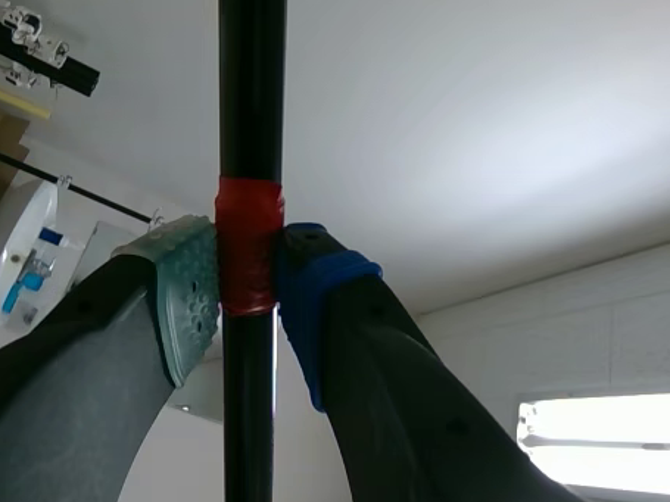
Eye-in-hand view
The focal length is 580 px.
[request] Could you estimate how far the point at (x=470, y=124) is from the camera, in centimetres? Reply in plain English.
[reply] The point at (x=470, y=124) has a depth from the camera of 168.0 centimetres.
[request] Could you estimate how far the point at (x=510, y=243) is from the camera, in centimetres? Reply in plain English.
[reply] The point at (x=510, y=243) has a depth from the camera of 222.3 centimetres.
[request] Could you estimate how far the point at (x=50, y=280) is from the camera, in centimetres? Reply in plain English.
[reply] The point at (x=50, y=280) has a depth from the camera of 239.0 centimetres.
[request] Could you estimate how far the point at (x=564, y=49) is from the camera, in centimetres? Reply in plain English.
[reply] The point at (x=564, y=49) has a depth from the camera of 136.2 centimetres.
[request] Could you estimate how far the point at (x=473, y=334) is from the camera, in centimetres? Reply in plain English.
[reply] The point at (x=473, y=334) has a depth from the camera of 264.9 centimetres.
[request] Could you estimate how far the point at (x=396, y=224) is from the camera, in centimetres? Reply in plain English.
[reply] The point at (x=396, y=224) has a depth from the camera of 233.0 centimetres.
